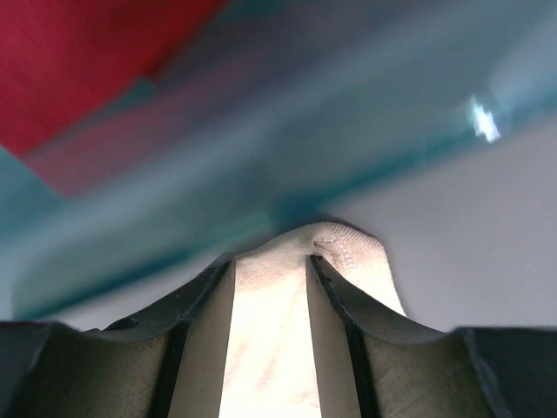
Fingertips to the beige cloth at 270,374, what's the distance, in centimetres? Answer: The beige cloth at 270,374 is 7.6cm away.
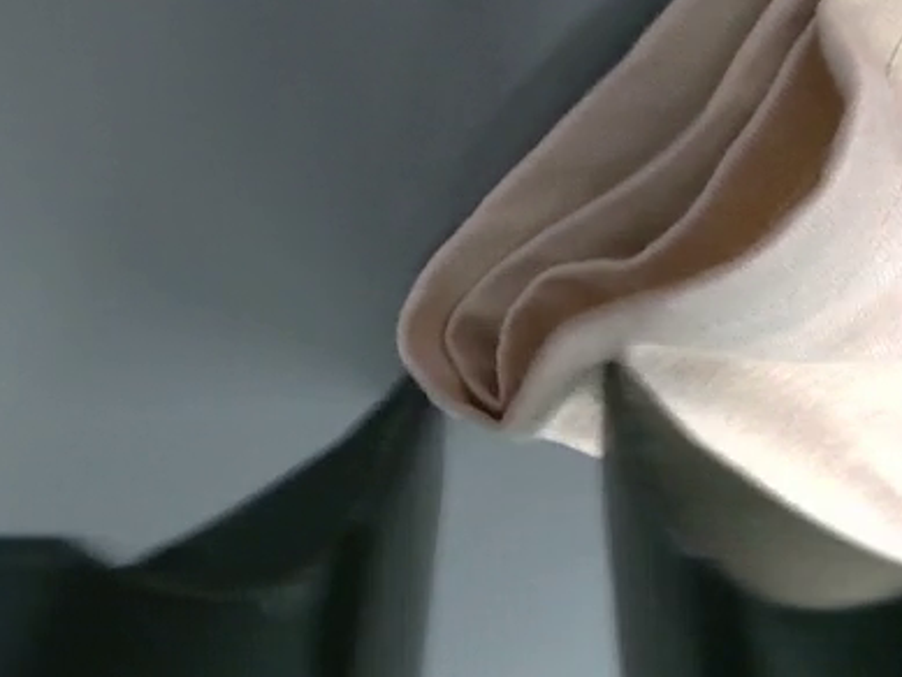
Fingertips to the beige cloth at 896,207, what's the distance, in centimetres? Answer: The beige cloth at 896,207 is 6.4cm away.
